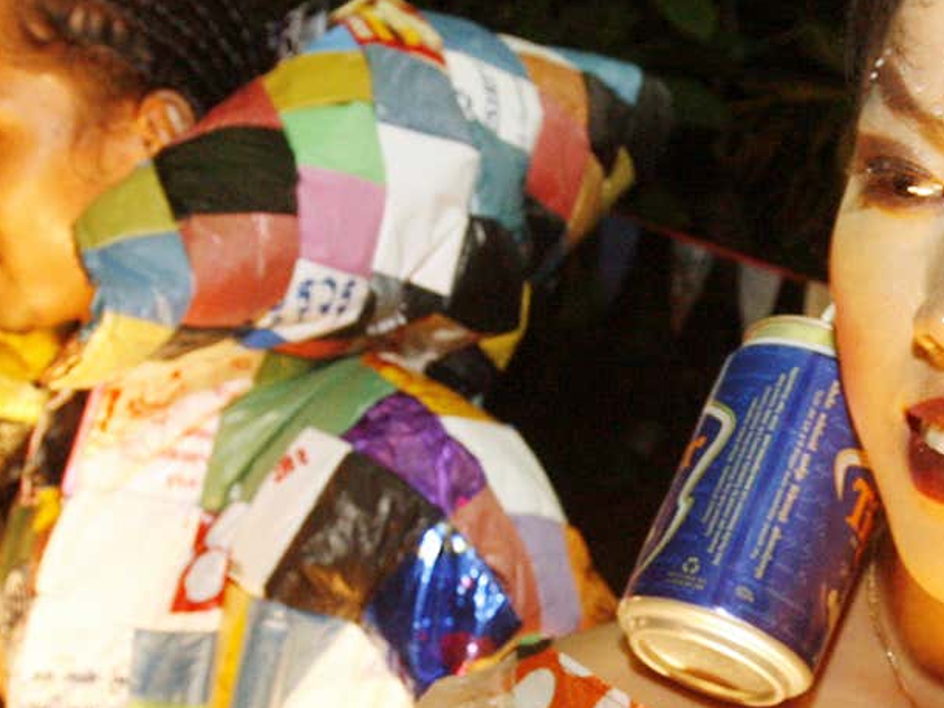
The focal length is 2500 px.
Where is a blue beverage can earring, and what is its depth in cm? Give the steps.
Location: (757, 525)
Opposite edges: (714, 693), (813, 321)
Size in pixels = √((813 - 714)² + (693 - 321)²) = 385 px
Actual size ≈ 11.4 cm
Depth = focal length × actual size / size in pixels = 2500 × 11.4 / 385 = 74.0 cm
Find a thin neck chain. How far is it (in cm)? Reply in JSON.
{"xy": [906, 683], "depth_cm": 80.5}
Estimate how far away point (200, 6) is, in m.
1.119
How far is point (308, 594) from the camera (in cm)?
96.7
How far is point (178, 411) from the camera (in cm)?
104.6
